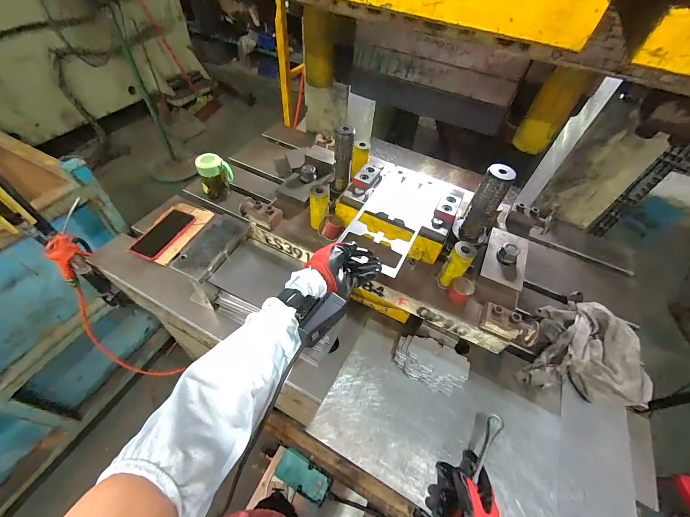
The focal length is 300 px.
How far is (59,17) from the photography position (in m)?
1.615

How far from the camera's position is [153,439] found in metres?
0.237

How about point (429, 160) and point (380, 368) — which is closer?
point (380, 368)

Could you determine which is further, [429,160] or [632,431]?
[429,160]

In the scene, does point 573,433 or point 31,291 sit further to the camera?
point 31,291

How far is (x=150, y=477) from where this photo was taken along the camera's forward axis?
21.5cm

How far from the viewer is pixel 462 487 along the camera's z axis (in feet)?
1.482

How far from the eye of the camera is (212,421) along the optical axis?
0.275 meters

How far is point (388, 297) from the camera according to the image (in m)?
0.605

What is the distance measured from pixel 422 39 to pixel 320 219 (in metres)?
0.360

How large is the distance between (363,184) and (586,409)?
2.076 feet

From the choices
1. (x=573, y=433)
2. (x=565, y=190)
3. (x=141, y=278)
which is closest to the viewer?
(x=573, y=433)

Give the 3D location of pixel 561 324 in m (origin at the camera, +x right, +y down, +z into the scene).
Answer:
(0.491, 0.151, 0.683)

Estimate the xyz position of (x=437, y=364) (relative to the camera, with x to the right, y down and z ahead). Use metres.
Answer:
(0.180, 0.206, 0.584)

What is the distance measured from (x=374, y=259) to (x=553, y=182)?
71.0 centimetres

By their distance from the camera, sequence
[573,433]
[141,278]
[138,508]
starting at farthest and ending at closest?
1. [141,278]
2. [573,433]
3. [138,508]

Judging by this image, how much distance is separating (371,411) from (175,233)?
2.142 ft

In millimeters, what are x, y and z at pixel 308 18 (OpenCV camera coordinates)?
(-46, -306, 383)

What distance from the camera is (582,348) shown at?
2.012 feet

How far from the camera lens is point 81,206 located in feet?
3.056

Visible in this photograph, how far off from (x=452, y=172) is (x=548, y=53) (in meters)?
1.244

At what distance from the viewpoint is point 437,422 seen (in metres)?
0.573

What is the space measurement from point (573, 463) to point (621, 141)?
2.433 feet
